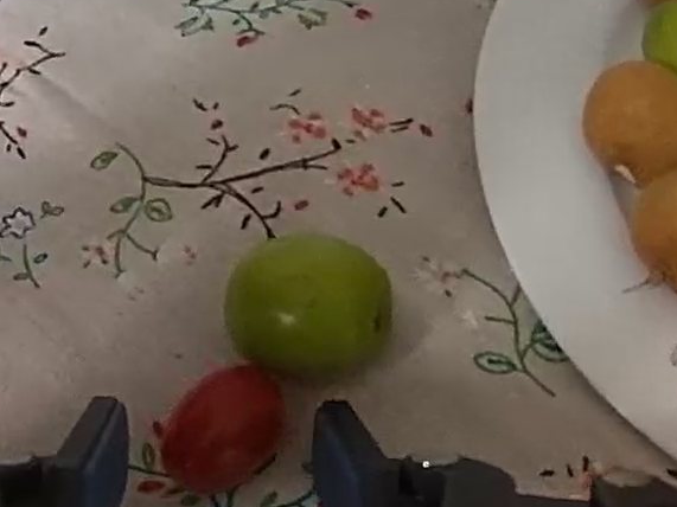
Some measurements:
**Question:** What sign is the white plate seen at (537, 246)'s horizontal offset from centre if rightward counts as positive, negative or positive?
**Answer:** positive

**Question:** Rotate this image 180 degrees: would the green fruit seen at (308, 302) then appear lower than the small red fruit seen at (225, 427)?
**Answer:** yes

